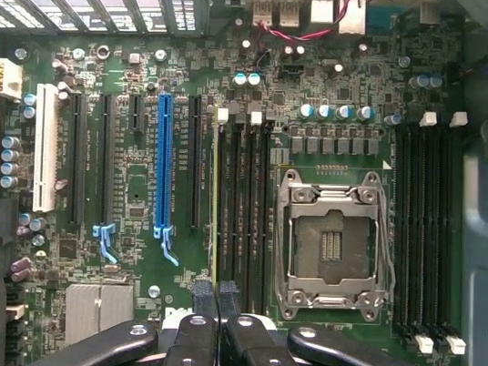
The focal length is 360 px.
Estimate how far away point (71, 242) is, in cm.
25.2
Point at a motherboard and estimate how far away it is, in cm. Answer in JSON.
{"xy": [274, 166], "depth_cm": 25.1}
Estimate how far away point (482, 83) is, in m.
0.233
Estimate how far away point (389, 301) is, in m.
0.244
